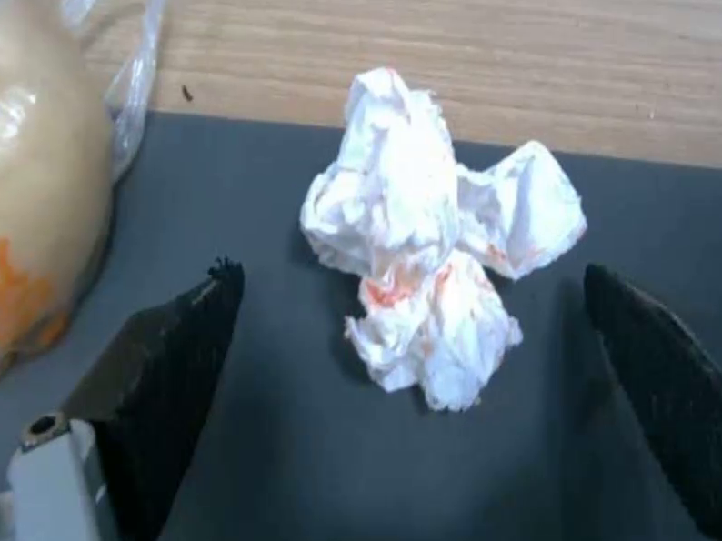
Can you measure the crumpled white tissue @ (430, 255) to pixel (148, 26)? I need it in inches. ~5.5 in
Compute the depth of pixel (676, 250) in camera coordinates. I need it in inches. ~5.0 in
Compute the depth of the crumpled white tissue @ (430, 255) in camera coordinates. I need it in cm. ~9.7 cm
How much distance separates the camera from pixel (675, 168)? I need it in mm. ~144 mm
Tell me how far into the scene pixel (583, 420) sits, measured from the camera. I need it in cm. ~10.4 cm
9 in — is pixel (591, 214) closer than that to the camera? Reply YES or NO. YES
